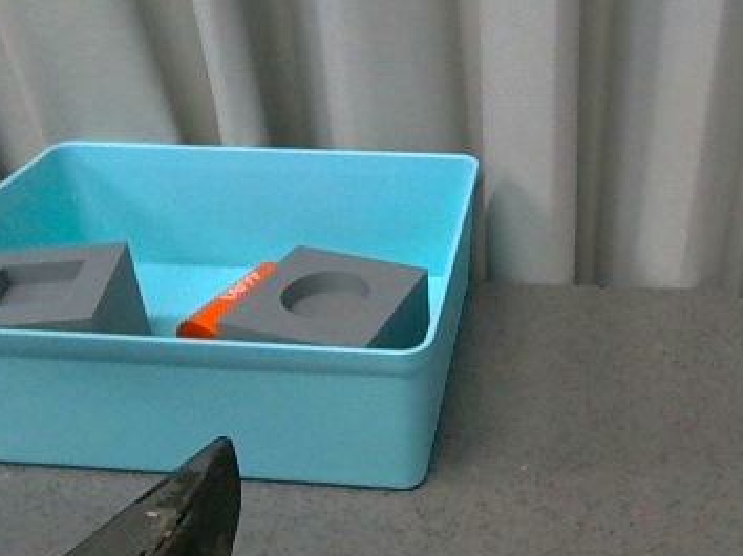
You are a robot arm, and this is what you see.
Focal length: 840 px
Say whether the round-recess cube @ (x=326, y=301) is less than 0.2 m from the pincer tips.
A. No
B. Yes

A.

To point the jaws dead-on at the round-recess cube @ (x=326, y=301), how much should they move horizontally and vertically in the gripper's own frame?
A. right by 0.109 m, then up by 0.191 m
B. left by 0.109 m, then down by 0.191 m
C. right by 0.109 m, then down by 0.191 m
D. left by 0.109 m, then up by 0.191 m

B.

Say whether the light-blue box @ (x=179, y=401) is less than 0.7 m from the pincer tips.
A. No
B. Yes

B.

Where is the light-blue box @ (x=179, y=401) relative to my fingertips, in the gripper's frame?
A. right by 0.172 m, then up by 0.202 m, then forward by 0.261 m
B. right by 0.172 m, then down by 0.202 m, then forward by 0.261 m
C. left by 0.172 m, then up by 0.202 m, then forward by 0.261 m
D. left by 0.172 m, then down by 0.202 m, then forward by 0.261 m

D.

